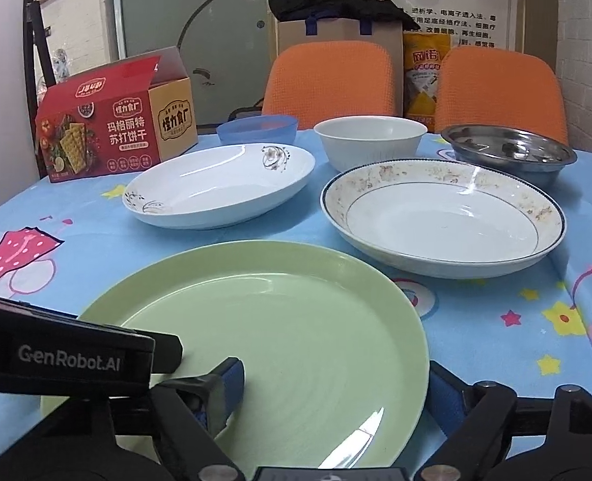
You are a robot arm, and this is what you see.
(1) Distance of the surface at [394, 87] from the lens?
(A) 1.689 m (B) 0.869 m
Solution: (B)
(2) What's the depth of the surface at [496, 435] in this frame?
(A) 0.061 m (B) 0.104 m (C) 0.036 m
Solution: (A)
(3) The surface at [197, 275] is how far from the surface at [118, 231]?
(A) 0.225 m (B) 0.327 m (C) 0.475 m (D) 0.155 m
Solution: (D)
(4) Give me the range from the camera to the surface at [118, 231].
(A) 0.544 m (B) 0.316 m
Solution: (B)
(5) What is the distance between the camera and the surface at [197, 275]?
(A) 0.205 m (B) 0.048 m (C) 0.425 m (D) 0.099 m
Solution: (A)
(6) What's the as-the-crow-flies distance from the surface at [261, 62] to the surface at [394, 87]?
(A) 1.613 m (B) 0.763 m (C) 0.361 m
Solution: (B)
